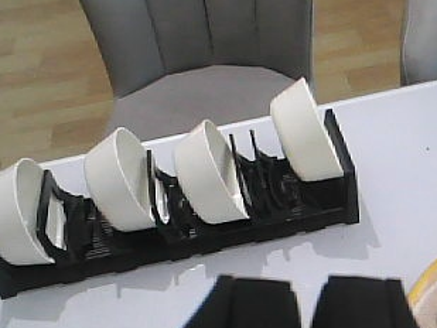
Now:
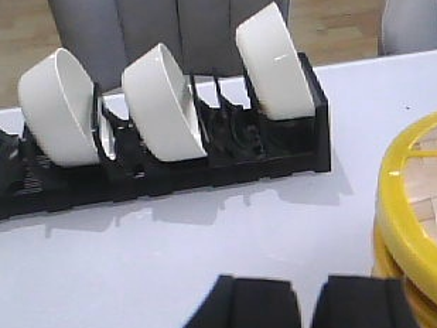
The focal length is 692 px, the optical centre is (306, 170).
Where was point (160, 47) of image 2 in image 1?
[204, 124]
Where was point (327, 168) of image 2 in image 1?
[356, 220]
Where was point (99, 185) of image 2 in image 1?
[158, 247]
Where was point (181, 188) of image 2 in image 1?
[228, 244]
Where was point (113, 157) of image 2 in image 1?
[167, 219]
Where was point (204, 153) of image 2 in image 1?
[246, 216]
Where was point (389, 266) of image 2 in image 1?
out of view
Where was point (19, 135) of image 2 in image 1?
[83, 196]
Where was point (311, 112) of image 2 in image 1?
[340, 175]
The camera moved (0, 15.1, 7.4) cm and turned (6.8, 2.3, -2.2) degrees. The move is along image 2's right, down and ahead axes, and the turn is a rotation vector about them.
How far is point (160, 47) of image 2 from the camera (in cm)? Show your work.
Match in image 1: (204, 124)
Lens distortion: small
Corrected for the turn = (204, 124) rotated by (-6.8, -2.3, 2.2) degrees = (176, 202)
Parallax in y = 202 - 47 = 155 px
Pixels from centre = 202 - 170 = 32 px
Depth = (focal length * move down - pixels from centre * move ahead) / parallax = (692 * 15.1 - 32 * 7.4) / 155 = (10449.2 - 236.8) / 155 = 10212.4 / 155 = 65.9 cm
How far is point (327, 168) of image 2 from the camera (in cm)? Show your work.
Match in image 1: (356, 220)
Lens distortion: small
Corrected for the turn = (356, 220) rotated by (-6.8, -2.3, 2.2) degrees = (325, 305)
Parallax in y = 305 - 168 = 137 px
Pixels from centre = 305 - 170 = 135 px
Depth = (focal length * move down - pixels from centre * move ahead) / parallax = (692 * 15.1 - 135 * 7.4) / 137 = (10449.2 - 999) / 137 = 9450.2 / 137 = 69.0 cm
